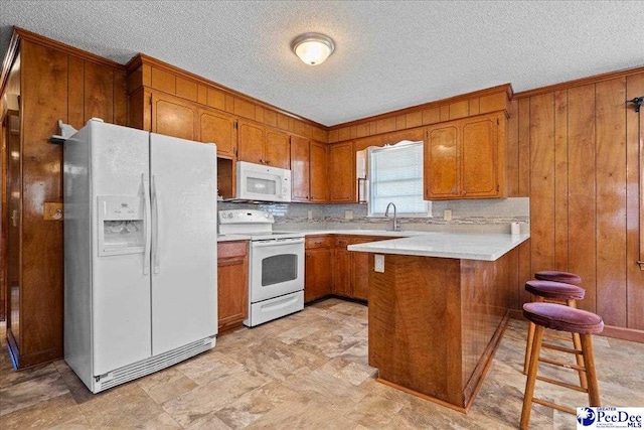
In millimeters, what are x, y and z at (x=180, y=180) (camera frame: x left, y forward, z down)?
(1053, 2367, -255)

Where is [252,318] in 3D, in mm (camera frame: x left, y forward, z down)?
(679, 3086, 1007)

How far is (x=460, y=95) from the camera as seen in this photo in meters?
3.46

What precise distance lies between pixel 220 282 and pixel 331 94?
2.25 metres

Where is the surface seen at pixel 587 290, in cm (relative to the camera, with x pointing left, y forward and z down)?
(-256, 307, 73)

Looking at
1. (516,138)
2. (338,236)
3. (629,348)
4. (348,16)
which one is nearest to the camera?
(348,16)

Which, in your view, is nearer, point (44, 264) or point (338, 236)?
point (44, 264)

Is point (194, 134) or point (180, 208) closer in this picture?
point (180, 208)

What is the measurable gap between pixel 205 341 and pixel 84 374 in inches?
30.9

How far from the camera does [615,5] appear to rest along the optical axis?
2000mm

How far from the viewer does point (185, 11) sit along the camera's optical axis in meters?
2.06

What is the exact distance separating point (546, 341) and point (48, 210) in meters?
4.26

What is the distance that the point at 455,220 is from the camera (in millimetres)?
3814

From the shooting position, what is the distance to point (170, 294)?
2.30 metres

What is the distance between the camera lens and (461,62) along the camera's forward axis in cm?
274

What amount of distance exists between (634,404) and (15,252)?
172 inches

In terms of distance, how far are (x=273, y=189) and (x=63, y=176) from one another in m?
1.96

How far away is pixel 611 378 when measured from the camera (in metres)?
2.16

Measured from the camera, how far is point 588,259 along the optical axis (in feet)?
10.0

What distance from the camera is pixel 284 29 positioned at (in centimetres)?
225

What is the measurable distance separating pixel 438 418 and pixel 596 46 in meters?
2.95

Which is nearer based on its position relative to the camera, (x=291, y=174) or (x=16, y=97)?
(x=16, y=97)

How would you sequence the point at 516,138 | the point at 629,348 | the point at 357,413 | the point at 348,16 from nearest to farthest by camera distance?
1. the point at 357,413
2. the point at 348,16
3. the point at 629,348
4. the point at 516,138
